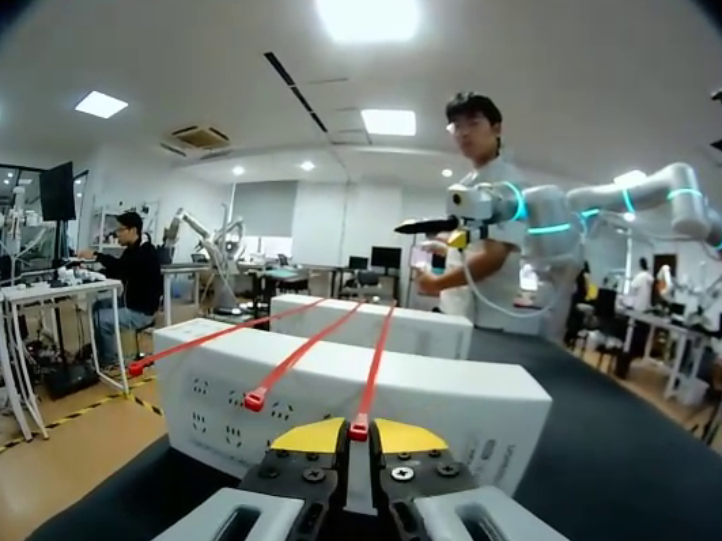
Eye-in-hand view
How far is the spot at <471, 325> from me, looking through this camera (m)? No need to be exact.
About 0.35 m

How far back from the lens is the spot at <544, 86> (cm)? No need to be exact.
About 175 cm

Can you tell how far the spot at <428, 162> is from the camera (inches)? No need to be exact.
About 164 in

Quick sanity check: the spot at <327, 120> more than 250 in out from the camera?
Nope

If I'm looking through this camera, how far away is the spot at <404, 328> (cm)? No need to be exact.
About 36 cm

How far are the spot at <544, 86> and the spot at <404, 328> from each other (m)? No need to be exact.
About 2.70 m

